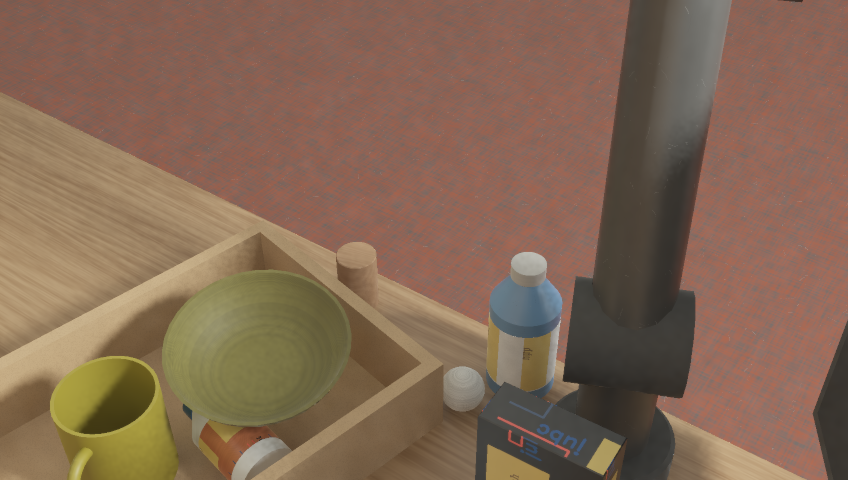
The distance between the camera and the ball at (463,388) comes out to 88 centimetres.
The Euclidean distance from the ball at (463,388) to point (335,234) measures 141 centimetres.
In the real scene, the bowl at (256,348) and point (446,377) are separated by 17 centimetres, point to point.
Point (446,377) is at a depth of 89 centimetres.
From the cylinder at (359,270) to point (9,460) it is 35 centimetres.
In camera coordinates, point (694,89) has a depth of 65 centimetres.
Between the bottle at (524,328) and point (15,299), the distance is 53 centimetres.
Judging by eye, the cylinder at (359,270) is 96 centimetres from the camera.
